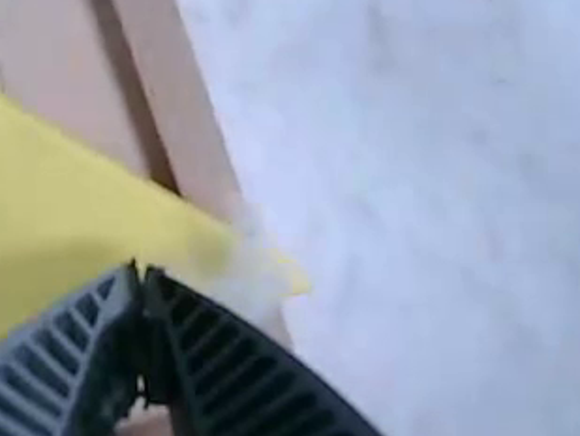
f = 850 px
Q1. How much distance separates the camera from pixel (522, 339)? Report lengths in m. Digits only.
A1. 0.158

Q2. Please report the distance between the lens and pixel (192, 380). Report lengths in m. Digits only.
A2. 0.105

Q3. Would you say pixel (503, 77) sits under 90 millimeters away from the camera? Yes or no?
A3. no

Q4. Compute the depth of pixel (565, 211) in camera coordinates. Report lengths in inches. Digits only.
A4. 6.1

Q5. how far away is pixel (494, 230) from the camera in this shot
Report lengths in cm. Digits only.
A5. 15.4

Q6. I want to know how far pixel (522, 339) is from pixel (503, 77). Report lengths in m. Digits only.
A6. 0.046

